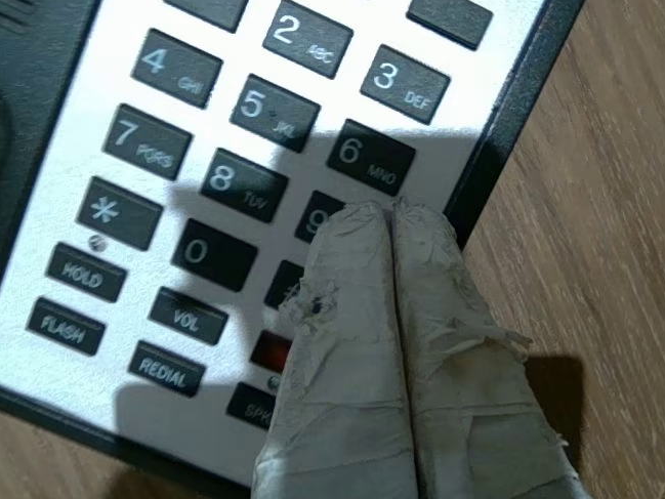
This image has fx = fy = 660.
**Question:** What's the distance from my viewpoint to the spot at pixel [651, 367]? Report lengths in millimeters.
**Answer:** 177 millimeters from the camera.

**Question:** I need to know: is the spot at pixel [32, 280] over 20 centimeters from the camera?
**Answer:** No

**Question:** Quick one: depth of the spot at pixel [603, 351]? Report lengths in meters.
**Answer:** Close to 0.176 meters.

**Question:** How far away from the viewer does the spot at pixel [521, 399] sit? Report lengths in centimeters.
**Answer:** I'd estimate 8.4 centimeters.

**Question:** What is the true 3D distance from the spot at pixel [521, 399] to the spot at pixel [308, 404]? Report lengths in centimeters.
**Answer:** Straight line: 2.7 centimeters.

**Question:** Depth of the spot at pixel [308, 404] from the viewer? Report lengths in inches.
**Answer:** Around 3.3 inches.

